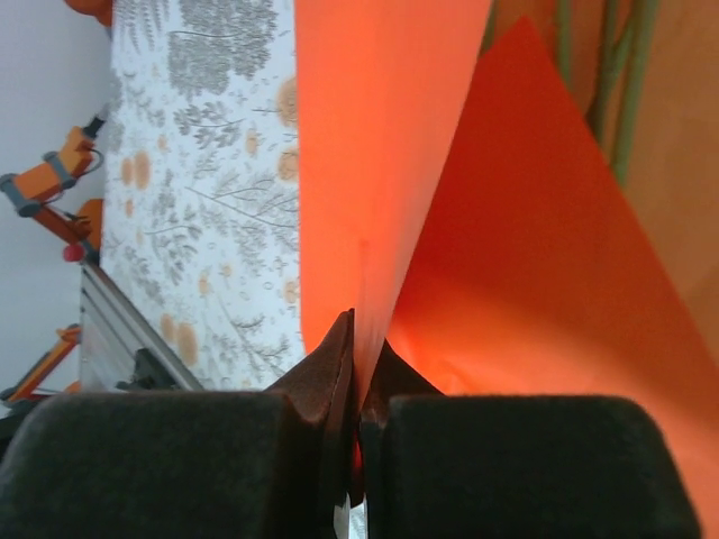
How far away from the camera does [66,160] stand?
53.9 cm

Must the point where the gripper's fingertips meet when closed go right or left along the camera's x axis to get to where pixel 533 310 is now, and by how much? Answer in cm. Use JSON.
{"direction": "right", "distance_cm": 6.9}

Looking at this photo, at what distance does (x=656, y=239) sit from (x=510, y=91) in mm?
74

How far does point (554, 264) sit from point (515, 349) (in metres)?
0.039

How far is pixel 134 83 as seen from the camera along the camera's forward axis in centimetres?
43.5

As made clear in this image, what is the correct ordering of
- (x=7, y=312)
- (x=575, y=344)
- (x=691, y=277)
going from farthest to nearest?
(x=7, y=312)
(x=575, y=344)
(x=691, y=277)

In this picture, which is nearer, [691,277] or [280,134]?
[691,277]

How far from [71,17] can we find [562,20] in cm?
55.2

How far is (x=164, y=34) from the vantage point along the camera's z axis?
0.382m

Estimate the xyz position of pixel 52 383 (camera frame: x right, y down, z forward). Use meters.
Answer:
(-0.449, 0.168, 0.634)

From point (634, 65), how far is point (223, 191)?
273 millimetres

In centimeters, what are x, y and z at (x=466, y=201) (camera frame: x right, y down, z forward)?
(4.3, -2.7, 18.3)

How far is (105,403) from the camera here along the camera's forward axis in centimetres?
3.4

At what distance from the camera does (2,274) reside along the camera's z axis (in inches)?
21.21

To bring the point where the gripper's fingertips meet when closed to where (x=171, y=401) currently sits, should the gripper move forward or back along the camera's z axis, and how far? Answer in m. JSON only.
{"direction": "back", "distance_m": 0.115}

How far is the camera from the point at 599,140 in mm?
157

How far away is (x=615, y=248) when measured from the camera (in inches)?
6.06

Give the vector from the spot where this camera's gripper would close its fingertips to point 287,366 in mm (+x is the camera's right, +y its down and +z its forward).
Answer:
(-49, 47, 148)

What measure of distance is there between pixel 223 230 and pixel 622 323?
277 mm

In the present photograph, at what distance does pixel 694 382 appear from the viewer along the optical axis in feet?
0.464

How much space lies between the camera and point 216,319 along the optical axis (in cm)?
35.8

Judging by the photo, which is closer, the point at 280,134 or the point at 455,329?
the point at 455,329

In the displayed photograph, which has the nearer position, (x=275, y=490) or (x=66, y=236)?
(x=275, y=490)

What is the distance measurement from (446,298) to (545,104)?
0.283 ft

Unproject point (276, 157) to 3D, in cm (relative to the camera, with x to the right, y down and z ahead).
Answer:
(-5.5, -7.2, 28.8)

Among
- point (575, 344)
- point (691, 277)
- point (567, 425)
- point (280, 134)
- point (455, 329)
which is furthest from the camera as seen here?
point (280, 134)

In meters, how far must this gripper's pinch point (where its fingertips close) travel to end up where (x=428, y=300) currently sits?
0.061
